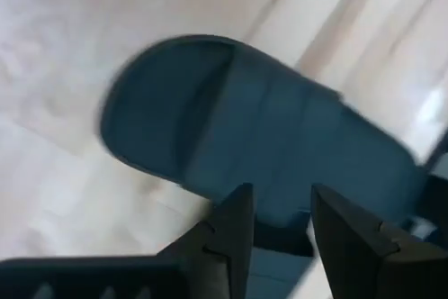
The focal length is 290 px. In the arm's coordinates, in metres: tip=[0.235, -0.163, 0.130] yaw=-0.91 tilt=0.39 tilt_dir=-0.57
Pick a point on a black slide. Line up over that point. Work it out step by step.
Black slide: at (218, 122)
Going straight down, the gripper lands at: (240, 161)
Error right in the image ≈ -0.011 m
Error up in the image ≈ 0.023 m
Image right, in the arm's axes = (cos(yaw), sin(yaw)) = (cos(-0.91), sin(-0.91)) = (0.614, -0.790)
Image up, in the arm's axes = (-sin(yaw), cos(yaw)) = (0.790, 0.614)
Move = error right × image right + error up × image up = -0.011 × (0.614, -0.790) + 0.023 × (0.790, 0.614) = (0.011, 0.023) m
Target = tip + move = (0.235, -0.163) + (0.011, 0.023) = (0.246, -0.140) m
Distance to move = √(0.011² + 0.023²) = 0.025 m
Lined up already (within 0.02 m)? 0.025 ≥ 0.02, so no
